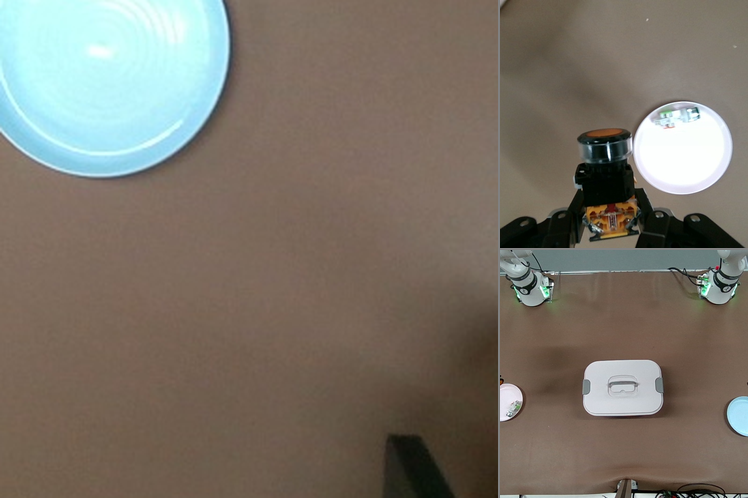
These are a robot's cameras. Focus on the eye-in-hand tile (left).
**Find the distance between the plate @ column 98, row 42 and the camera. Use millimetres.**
508 millimetres

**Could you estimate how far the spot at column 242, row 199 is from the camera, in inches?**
21.1 inches

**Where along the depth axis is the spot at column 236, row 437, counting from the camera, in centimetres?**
57.2 centimetres

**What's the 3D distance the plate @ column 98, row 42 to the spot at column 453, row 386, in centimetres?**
36.8 centimetres

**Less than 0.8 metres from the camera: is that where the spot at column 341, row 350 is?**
Yes

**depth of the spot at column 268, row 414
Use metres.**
0.568 metres

